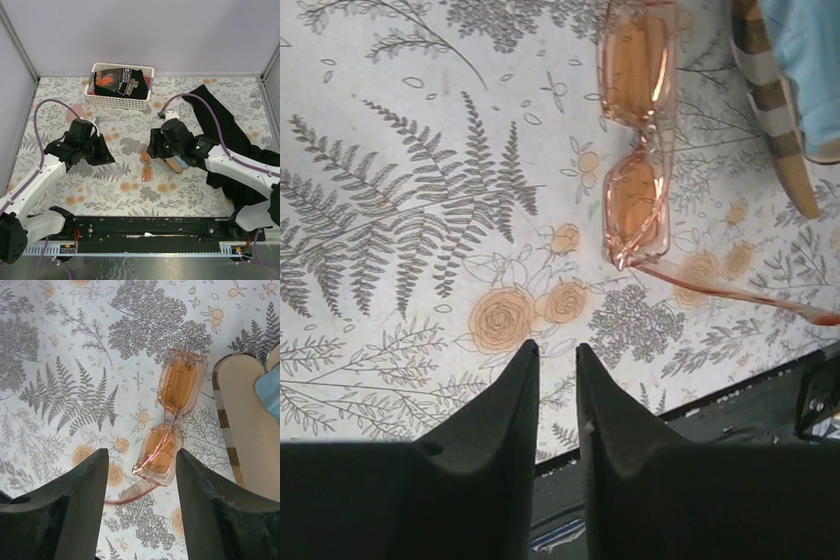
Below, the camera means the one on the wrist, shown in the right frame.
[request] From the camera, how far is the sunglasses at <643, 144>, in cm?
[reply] The range from the camera to the sunglasses at <643, 144> is 28.9 cm.
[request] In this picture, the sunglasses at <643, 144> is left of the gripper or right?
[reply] Compared with the jaws, the sunglasses at <643, 144> is off to the right.
